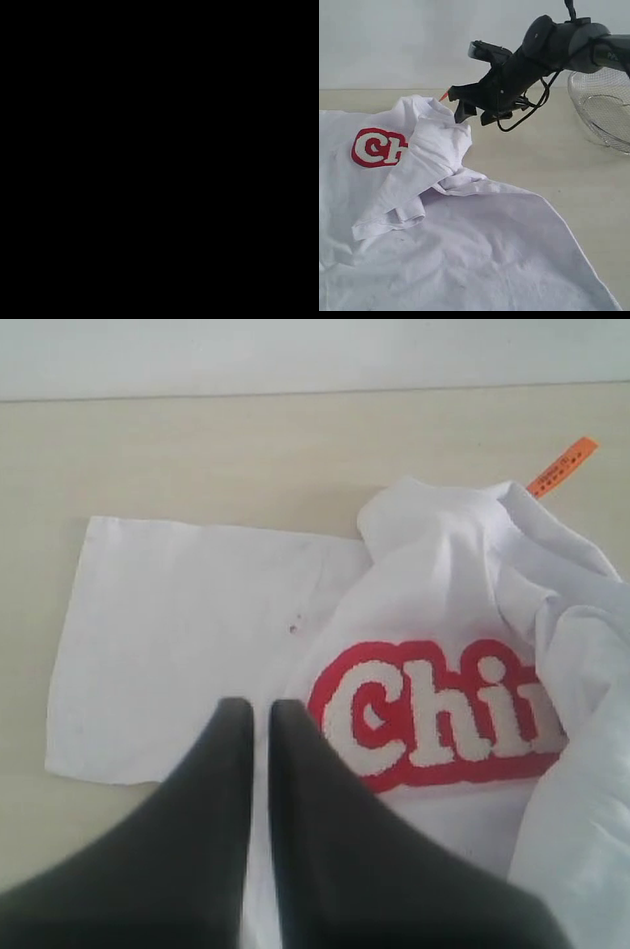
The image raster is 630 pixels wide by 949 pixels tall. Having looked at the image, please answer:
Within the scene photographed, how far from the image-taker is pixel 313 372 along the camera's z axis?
0.46m

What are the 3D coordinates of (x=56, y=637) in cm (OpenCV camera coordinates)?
(-15.1, 0.2, 37.0)

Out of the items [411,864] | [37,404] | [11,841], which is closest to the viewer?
[411,864]

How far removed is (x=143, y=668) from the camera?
362 millimetres

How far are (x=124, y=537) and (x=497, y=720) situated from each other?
9.97 inches

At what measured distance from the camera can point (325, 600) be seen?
0.39 m

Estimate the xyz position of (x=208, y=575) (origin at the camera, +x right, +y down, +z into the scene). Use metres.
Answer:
(-0.066, -0.036, 0.394)

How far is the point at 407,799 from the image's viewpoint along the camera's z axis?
37.0 centimetres

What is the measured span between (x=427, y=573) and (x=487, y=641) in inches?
2.79

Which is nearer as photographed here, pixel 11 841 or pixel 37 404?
pixel 11 841

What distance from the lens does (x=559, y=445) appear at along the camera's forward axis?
1.593ft

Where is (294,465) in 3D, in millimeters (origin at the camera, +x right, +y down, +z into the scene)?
(-14, -117, 443)

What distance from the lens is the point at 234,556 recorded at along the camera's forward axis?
0.40 meters

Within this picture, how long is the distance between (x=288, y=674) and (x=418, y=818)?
0.351ft

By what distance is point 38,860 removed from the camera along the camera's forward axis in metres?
0.32

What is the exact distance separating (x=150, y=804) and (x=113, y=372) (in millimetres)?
420

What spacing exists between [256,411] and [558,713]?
0.28m

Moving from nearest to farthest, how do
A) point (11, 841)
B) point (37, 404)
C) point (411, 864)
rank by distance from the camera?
1. point (411, 864)
2. point (11, 841)
3. point (37, 404)

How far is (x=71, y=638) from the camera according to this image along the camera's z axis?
367mm

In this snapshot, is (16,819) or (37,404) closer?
(16,819)

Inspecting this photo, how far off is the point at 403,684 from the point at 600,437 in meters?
0.27

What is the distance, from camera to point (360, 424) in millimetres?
466
